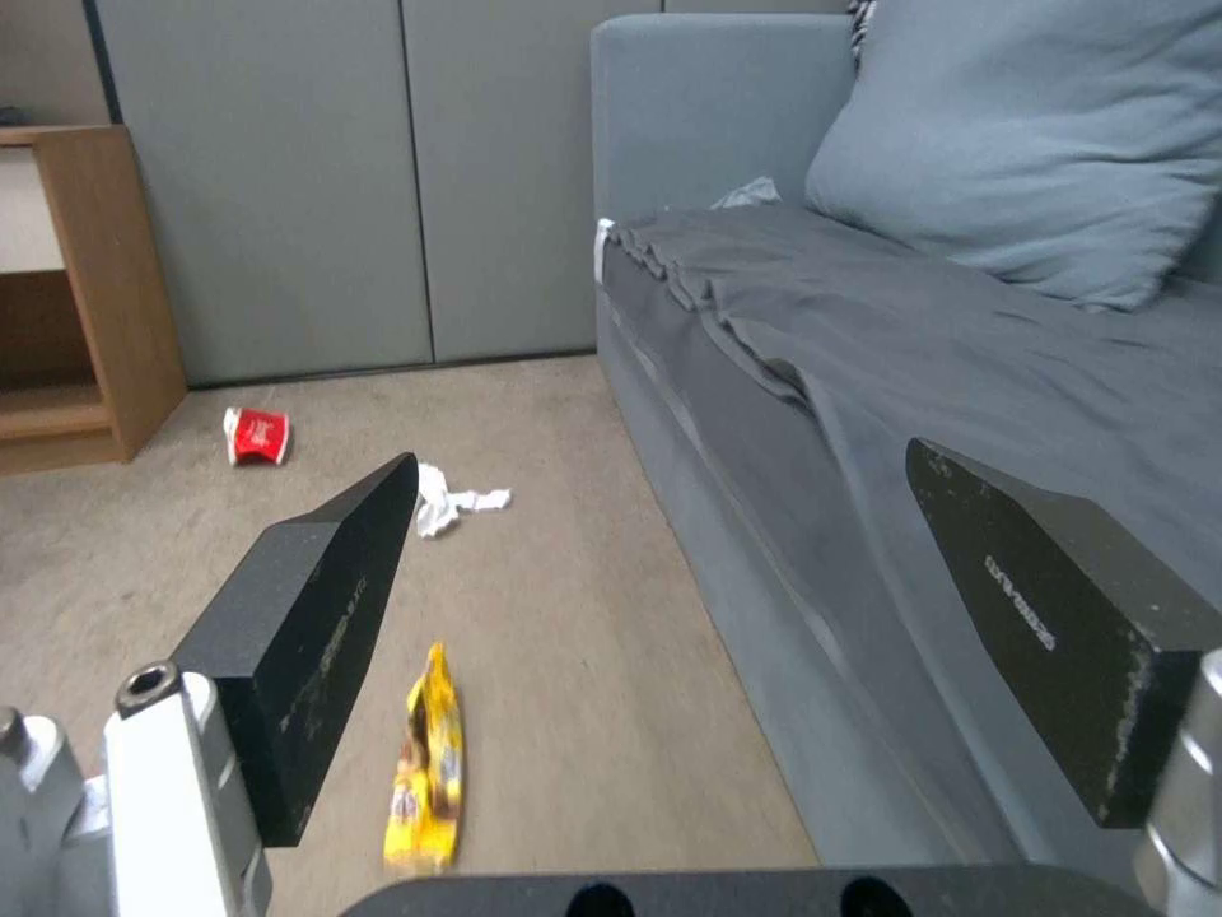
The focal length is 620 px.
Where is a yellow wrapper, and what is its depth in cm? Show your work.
Pixel: (427, 800)
Endpoints: (401, 755), (462, 765)
Size in the image = √((462 - 401)² + (765 - 755)²) = 62 px
True size ≈ 5.9 cm
Distance from the camera = focal length · true size / size in the image = 620 · 5.9 / 62 = 59.0 cm
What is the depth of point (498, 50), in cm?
117.1
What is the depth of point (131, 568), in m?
0.818
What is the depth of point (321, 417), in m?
1.161
